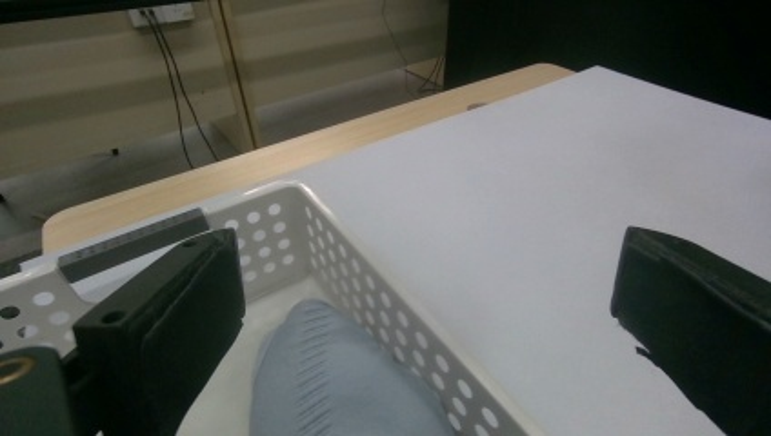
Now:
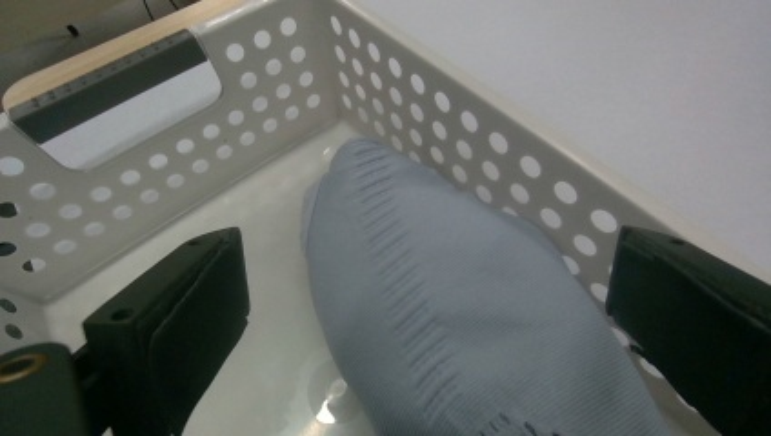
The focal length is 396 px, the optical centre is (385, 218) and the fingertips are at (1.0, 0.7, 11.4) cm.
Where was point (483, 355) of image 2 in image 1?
out of view
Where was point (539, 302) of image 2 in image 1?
out of view
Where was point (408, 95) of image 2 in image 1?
[350, 271]
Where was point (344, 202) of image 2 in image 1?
[288, 351]
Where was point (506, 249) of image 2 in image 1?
[398, 405]
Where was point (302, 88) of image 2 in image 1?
[280, 250]
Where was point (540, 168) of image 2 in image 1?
[427, 342]
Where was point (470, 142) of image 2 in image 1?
[387, 314]
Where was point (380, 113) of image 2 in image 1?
[335, 278]
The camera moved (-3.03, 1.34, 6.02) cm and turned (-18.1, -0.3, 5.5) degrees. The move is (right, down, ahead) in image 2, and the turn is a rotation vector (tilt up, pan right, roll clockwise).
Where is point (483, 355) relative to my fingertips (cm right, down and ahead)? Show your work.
In image 1: out of view, so can't triangulate
Depth by eye ≈ 11.6 cm
Right of the camera = (x − centre x) × depth / focal length = (483 − 385) × 11.6 / 396 = 2.9 cm
Down from the camera = (y − centre y) × depth / focal length = (355 − 218) × 11.6 / 396 = 4.0 cm
From the fingertips = (right, down, depth) − fingertips = (2.9, 4.0, 11.6) − (1.0, 0.7, 11.4) = (1.9, 3.3, 0.2) cm
Between the fingers? no
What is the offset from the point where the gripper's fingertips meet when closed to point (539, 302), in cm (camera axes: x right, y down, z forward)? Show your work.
In image 1: out of view, so can't triangulate
Depth by eye ≈ 12.5 cm
Right of the camera = (x − centre x) × depth / focal length = (539 − 385) × 12.5 / 396 = 4.9 cm
Down from the camera = (y − centre y) × depth / focal length = (302 − 218) × 12.5 / 396 = 2.7 cm
From the fingertips = (right, down, depth) − fingertips = (4.9, 2.7, 12.5) − (1.0, 0.7, 11.4) = (3.9, 2.0, 1.1) cm
Between the fingers? no
